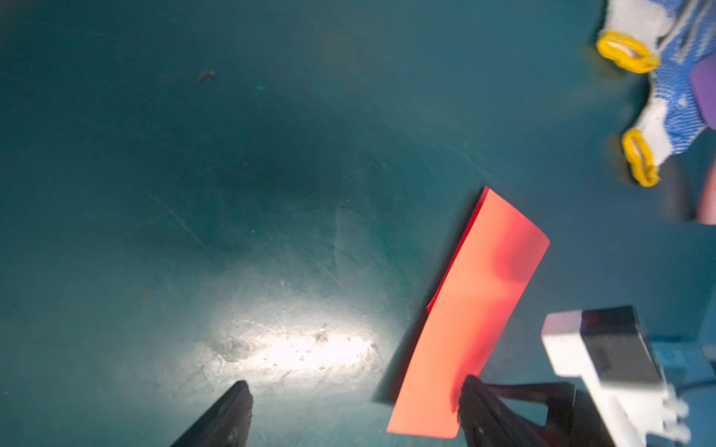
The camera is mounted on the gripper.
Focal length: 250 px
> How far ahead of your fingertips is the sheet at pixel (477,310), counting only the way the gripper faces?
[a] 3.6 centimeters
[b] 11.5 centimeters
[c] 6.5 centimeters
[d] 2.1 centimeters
b
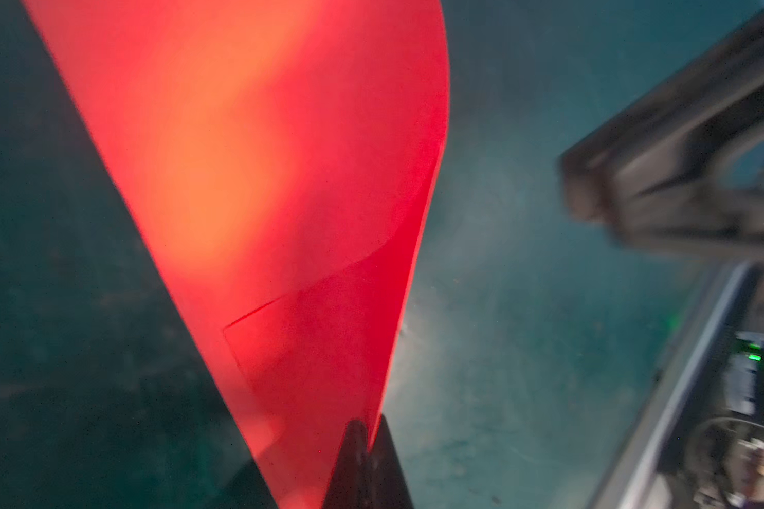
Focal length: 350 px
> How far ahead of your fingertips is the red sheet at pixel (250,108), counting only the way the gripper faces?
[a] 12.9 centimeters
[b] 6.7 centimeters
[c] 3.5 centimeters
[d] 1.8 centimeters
c
